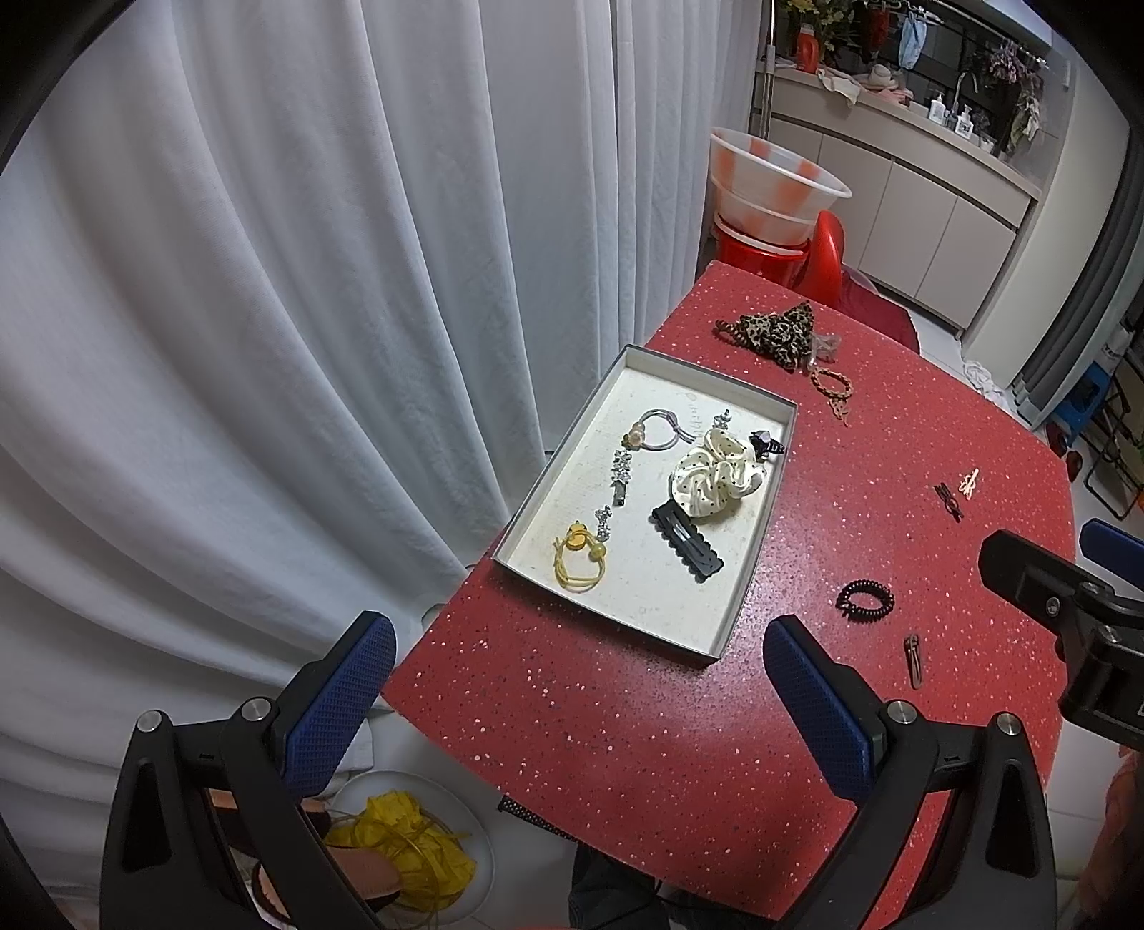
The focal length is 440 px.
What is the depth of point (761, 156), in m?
1.065
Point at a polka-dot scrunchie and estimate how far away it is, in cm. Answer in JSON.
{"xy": [718, 471], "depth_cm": 37.7}
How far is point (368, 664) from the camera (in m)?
0.092
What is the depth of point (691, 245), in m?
1.060
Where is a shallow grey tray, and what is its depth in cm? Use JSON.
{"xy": [736, 594], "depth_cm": 36.2}
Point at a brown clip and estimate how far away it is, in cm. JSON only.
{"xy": [913, 661], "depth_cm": 30.9}
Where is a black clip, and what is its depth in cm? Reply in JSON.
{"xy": [688, 546], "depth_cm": 38.1}
